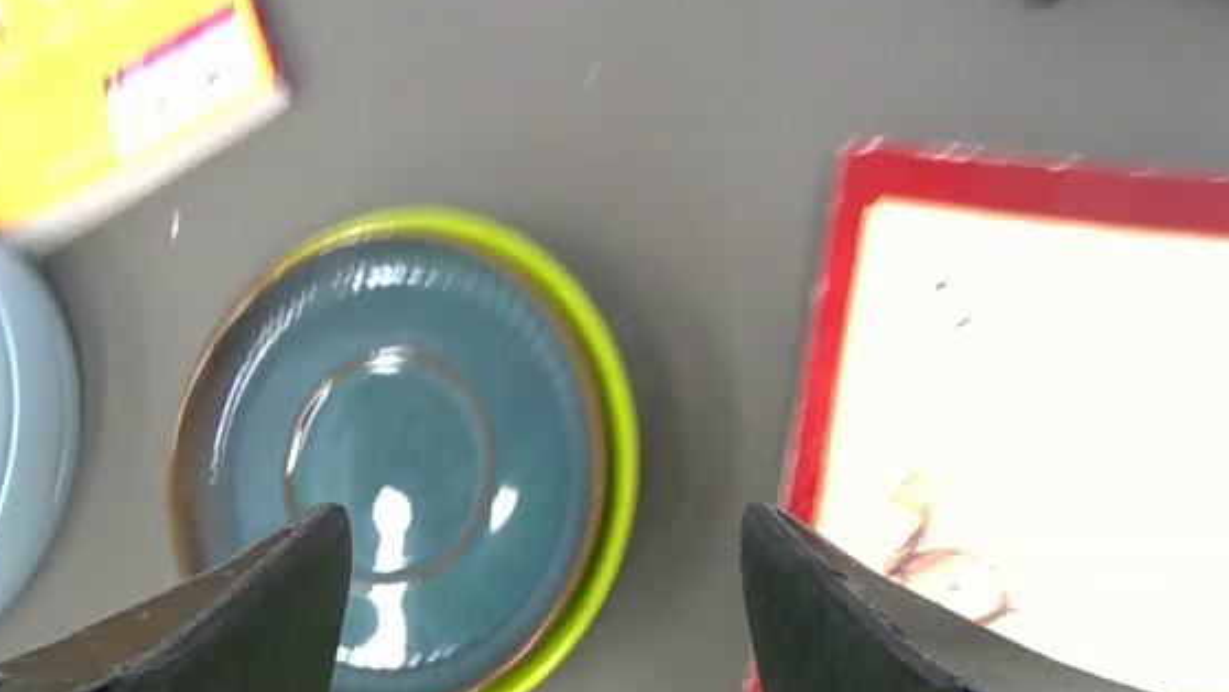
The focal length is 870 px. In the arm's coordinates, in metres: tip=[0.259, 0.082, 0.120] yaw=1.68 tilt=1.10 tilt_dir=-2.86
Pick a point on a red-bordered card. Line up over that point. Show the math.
Red-bordered card: pixel (1051, 530)
Where the gripper would land: (667, 545)
Offset right in the image ≈ 0.098 m
Offset up in the image ≈ 0.002 m
Image right, in the arm's axes = (cos(yaw), sin(yaw)) = (cos(1.68), sin(1.68)) = (-0.109, 0.994)
Image up, in the arm's axes = (-sin(yaw), cos(yaw)) = (-0.994, -0.109)
Move = offset right × image right + offset up × image up = 0.098 × (-0.109, 0.994) + 0.002 × (-0.994, -0.109) = (-0.013, 0.097) m
Goal = tip + move = (0.259, 0.082) + (-0.013, 0.097) = (0.246, 0.179) m
Length of the move = √((-0.013)² + 0.097²) = 0.098 m
Lined up before moving (within 0.02 m)? 0.098 ≥ 0.02, so no
